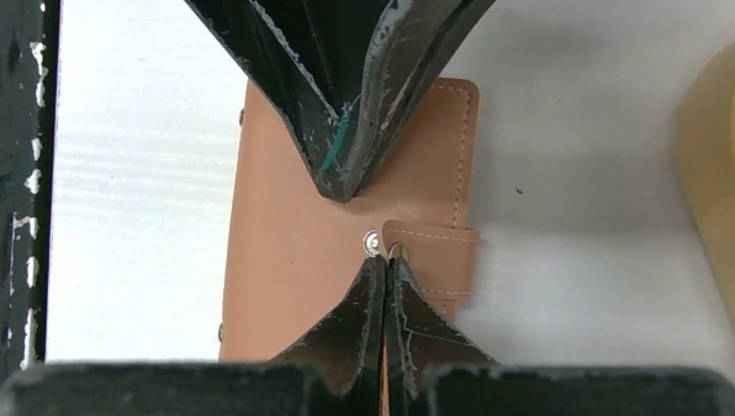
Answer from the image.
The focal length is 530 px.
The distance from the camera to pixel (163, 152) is 19.8 cm.
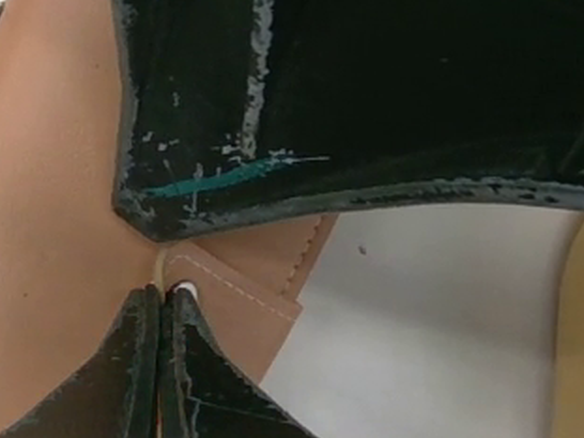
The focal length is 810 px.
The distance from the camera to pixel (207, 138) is 12.3 cm.
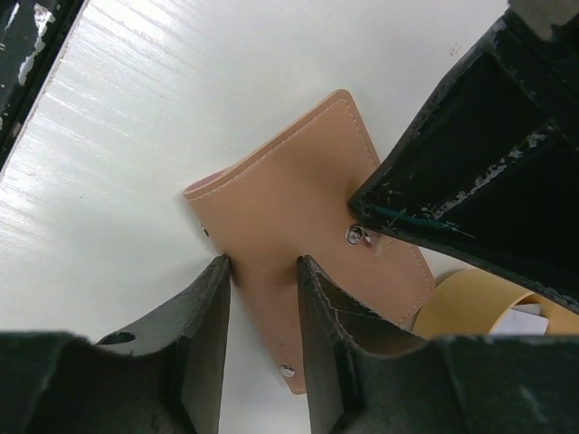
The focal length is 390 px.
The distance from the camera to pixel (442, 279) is 21.9 cm.
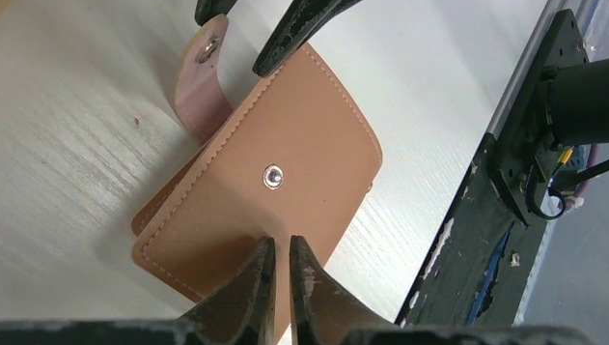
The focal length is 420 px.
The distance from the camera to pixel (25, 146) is 12.5 cm.
